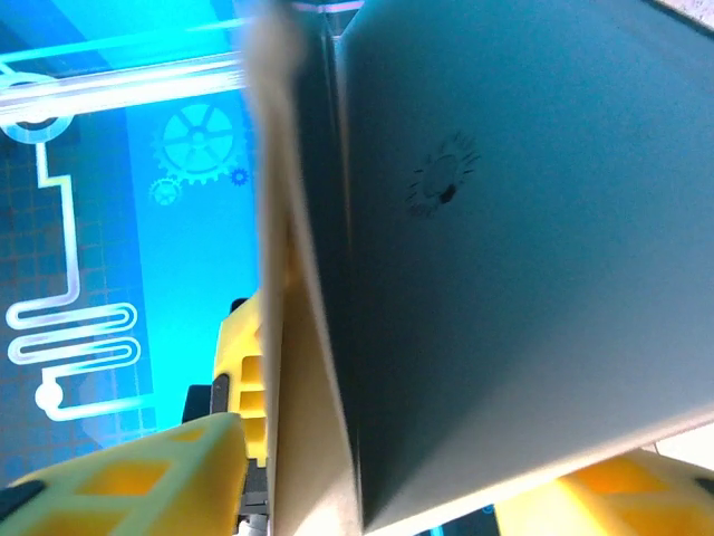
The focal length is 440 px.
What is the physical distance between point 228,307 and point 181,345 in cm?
8.8

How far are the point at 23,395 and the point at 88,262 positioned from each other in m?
0.212

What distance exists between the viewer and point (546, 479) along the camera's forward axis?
0.191ft

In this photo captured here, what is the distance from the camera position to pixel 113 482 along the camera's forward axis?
7.1cm

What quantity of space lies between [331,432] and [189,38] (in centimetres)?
70.4

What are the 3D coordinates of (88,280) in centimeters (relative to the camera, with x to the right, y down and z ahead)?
(-41.1, 2.0, 65.7)

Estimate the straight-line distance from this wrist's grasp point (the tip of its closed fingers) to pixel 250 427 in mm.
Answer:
95

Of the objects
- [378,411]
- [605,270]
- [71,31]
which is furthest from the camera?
[71,31]

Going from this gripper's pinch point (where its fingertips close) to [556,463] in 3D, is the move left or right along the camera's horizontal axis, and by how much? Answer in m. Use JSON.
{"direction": "right", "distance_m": 0.024}

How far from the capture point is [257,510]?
0.573ft

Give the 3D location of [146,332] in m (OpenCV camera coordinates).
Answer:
(-0.318, 0.097, 0.649)

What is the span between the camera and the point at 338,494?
8.5cm

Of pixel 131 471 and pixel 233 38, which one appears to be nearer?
pixel 131 471

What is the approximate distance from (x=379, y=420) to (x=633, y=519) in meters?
0.041

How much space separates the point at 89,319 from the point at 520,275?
2.395ft

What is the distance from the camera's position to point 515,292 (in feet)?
0.210

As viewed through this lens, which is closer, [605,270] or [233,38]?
[605,270]

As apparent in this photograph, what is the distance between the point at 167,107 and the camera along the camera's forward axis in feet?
2.282

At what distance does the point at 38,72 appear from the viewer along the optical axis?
65.2cm

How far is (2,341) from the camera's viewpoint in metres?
0.641

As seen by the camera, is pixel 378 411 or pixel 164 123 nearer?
pixel 378 411

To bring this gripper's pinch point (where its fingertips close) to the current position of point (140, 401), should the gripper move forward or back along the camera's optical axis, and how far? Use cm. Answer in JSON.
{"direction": "forward", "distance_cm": 54.2}

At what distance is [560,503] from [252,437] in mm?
136

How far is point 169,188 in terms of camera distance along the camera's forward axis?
2.229 feet

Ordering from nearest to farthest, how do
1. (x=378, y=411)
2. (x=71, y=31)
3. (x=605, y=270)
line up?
(x=605, y=270), (x=378, y=411), (x=71, y=31)

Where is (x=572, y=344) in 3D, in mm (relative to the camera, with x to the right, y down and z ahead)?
(28, 10, 56)

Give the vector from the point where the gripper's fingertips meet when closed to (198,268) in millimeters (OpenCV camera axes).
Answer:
(-247, -34, 571)
